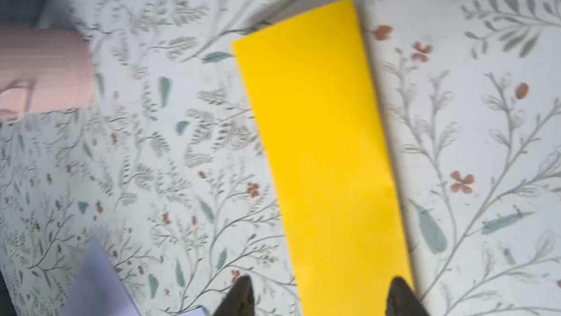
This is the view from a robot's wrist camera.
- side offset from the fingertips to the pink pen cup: left: 30.6 cm
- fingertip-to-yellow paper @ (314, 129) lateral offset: left: 0.8 cm
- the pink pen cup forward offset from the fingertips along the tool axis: 23.6 cm
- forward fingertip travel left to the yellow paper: 13.2 cm
